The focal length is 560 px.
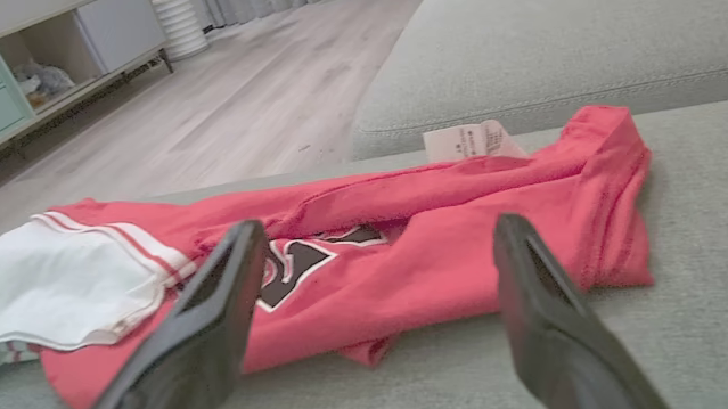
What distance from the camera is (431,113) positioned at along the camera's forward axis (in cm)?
56.9

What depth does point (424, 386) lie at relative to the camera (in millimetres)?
211

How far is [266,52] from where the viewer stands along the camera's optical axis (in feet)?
9.035

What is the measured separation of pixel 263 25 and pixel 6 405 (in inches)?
137.04

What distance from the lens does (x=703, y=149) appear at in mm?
294

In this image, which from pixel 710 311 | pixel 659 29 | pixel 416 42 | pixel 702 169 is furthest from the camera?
pixel 416 42

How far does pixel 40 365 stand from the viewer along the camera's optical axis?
311 millimetres

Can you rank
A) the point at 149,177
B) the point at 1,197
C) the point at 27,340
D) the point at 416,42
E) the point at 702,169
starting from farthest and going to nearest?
the point at 1,197, the point at 149,177, the point at 416,42, the point at 27,340, the point at 702,169

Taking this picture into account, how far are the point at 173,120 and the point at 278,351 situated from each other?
212.5 cm

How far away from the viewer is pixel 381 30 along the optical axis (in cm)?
245.5

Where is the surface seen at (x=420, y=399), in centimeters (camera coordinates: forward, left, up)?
(20.6, -2.1, -7.1)

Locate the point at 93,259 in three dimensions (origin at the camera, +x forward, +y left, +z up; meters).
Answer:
(0.343, 0.164, -0.033)

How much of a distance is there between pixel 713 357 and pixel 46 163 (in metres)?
2.451

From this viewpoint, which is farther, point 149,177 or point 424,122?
point 149,177

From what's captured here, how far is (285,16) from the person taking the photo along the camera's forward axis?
11.801 feet

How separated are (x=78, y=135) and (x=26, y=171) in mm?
316

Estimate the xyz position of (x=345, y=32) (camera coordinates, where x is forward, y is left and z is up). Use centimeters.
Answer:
(263.5, 8.6, 81.4)

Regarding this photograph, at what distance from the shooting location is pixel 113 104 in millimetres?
2791

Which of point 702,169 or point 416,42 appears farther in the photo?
point 416,42

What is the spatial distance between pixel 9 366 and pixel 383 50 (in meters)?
1.959

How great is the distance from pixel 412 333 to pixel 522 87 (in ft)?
1.228

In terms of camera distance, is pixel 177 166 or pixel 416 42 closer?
pixel 416 42

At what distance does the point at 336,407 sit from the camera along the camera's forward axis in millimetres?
216
